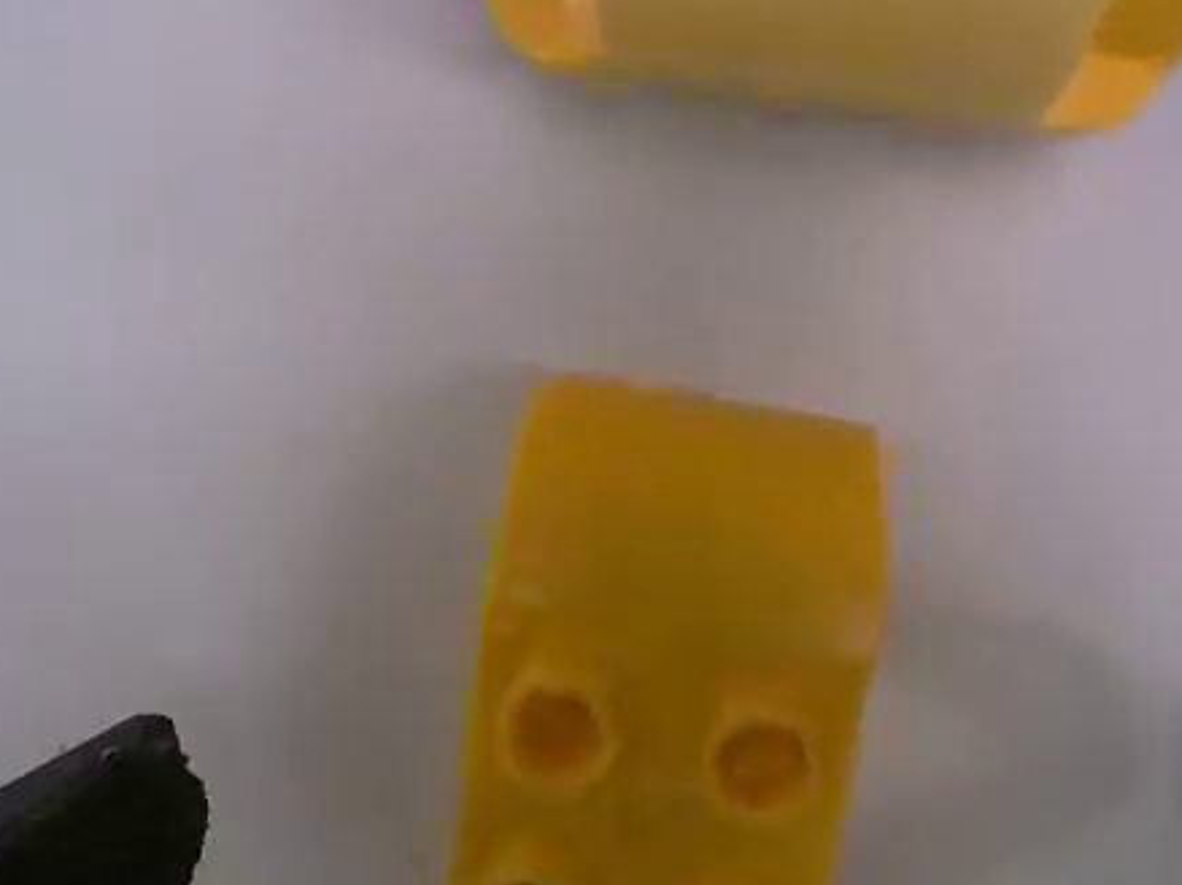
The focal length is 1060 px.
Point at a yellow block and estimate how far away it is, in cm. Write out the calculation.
Location: (667, 605)
Opposite edges: (472, 690), (853, 754)
Size in the image = √((853 - 472)² + (754 - 690)²) = 386 px
Real size ≈ 3.1 cm
Distance = focal length · real size / size in the image = 1060 · 3.1 / 386 = 8.5 cm
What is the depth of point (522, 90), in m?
0.098
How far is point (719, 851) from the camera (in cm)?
8.5
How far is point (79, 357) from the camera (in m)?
0.102
